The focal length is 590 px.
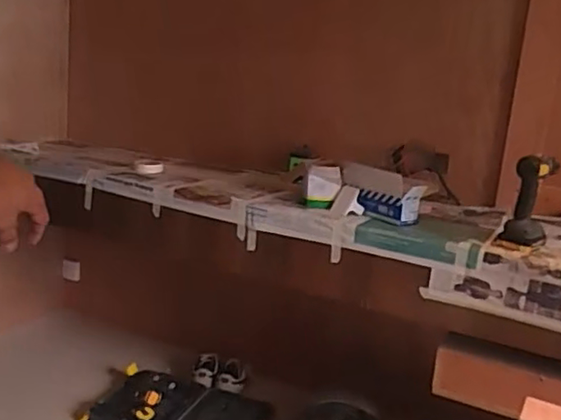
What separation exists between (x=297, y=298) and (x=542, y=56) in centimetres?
97.1

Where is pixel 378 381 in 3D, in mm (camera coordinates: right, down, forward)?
(312, 544, 1890)

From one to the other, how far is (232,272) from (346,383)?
589 millimetres

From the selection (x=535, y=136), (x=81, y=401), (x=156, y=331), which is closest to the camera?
(x=535, y=136)

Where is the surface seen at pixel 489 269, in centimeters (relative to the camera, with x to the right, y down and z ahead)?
(45.8, 13.0, 130.3)

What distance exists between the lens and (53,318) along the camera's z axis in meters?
2.23

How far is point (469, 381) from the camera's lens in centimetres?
139.4

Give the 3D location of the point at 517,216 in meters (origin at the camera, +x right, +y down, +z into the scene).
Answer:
(0.532, 0.016, 1.332)

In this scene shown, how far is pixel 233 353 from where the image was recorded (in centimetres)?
202.7

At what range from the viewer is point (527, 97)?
171.9cm

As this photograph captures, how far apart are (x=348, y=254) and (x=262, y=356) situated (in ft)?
2.31

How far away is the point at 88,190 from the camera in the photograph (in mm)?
1765

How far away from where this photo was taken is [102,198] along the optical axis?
173.7 centimetres

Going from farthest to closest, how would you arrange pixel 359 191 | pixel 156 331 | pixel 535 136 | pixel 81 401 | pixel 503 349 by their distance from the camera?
1. pixel 156 331
2. pixel 81 401
3. pixel 535 136
4. pixel 359 191
5. pixel 503 349

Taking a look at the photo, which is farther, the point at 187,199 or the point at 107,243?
the point at 107,243

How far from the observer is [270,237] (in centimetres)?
154.0

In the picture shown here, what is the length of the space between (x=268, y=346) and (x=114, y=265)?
0.56 m

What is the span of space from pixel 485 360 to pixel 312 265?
1.522 ft

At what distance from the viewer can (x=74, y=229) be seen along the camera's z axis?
1851mm

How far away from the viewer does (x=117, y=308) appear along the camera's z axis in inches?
84.41

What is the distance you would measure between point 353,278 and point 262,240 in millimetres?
260

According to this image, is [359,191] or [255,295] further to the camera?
[255,295]

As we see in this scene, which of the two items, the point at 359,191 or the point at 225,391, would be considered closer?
the point at 359,191
